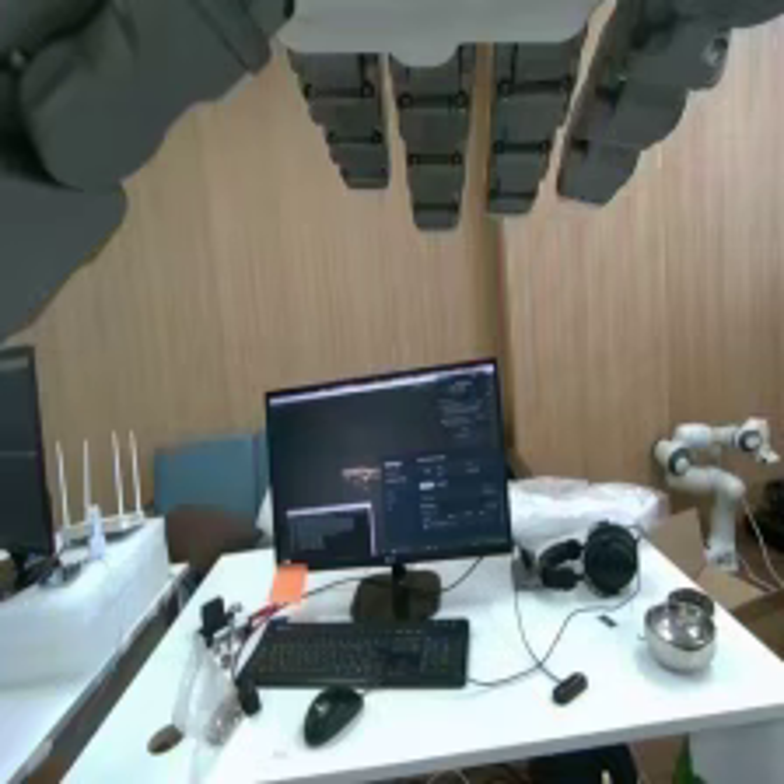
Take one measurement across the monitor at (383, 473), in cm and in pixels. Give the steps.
Physical size ≈ 52.0 cm
Opposite edges: (274, 483), (500, 463)
Size in the image = √((500 - 274)² + (483 - 463)²) = 227 px
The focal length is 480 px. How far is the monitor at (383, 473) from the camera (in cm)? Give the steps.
Distance = focal length × physical size / size in the image = 480 × 52.0 / 227 = 110.0 cm
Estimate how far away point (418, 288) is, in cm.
269.9
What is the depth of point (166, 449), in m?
2.568
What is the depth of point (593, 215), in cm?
254.4
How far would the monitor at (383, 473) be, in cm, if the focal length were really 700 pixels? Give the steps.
Distance = focal length × physical size / size in the image = 700 × 52.0 / 227 = 160.4 cm
